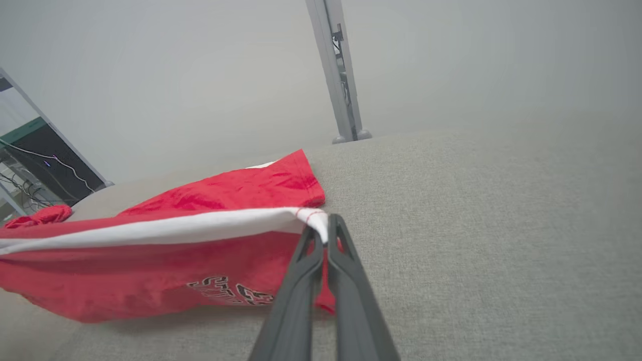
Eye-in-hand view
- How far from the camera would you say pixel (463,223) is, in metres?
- 0.224 m
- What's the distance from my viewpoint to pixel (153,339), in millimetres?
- 217 mm
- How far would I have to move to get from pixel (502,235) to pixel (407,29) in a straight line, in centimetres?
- 52.1 cm
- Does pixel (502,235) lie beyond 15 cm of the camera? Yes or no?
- Yes
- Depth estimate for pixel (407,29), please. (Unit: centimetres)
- 53.2 cm
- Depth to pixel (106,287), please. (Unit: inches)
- 6.5 in
